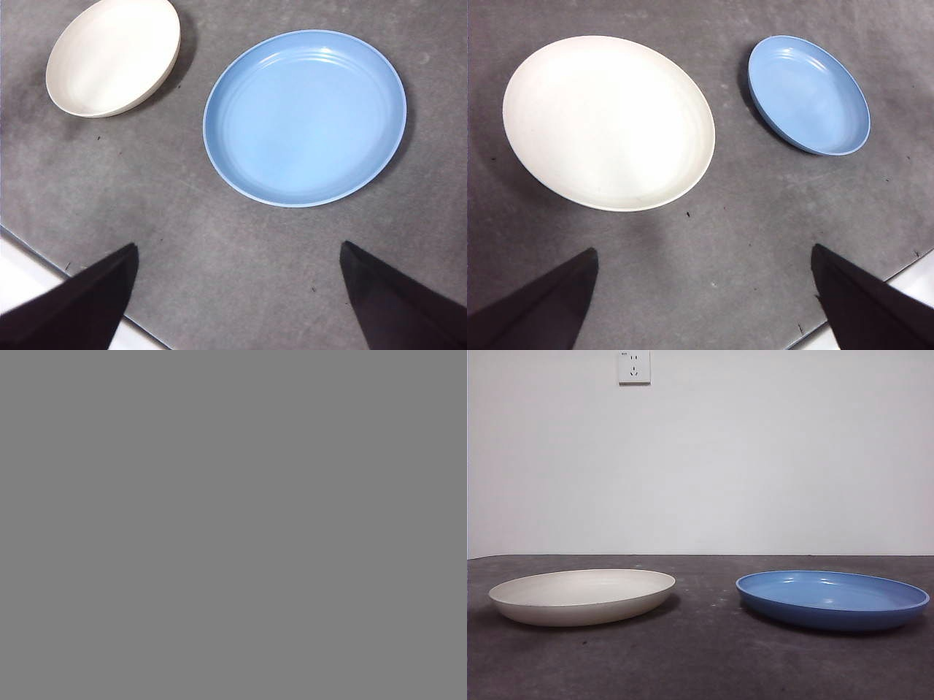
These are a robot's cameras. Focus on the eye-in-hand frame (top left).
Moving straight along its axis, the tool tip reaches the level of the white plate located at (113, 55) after 0.385 metres.
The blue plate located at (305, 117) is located 0.253 metres from the end effector's fingertips.
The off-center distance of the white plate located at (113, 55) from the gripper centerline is 0.175 metres to the left.
